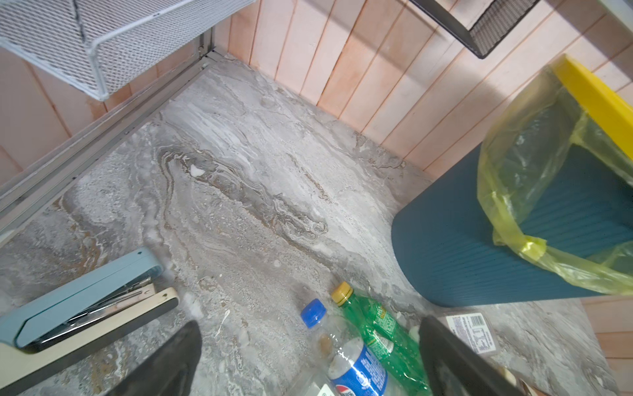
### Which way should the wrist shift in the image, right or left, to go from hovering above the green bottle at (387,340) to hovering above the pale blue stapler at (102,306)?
left

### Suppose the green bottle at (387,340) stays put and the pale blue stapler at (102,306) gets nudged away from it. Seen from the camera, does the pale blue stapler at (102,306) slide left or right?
left

